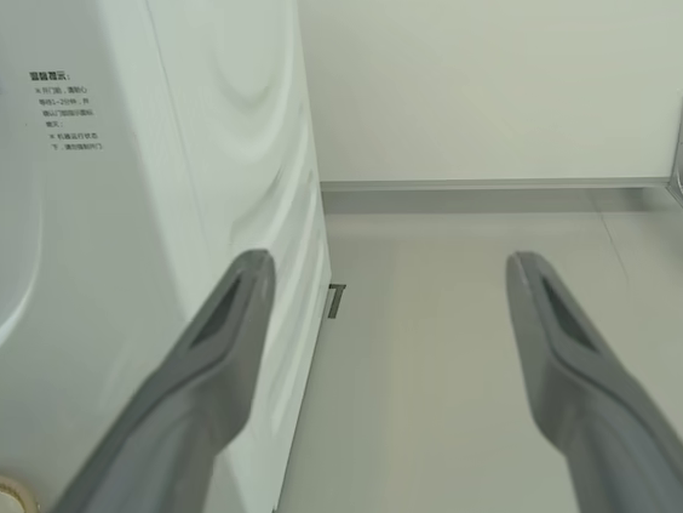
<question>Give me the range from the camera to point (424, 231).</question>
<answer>113.8 centimetres</answer>
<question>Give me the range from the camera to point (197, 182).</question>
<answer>41.1 centimetres</answer>
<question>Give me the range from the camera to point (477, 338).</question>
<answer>83.2 centimetres</answer>
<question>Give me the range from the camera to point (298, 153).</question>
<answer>73.3 centimetres</answer>
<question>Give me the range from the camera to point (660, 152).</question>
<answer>99.4 centimetres</answer>
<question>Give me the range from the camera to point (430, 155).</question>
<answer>104.7 centimetres</answer>
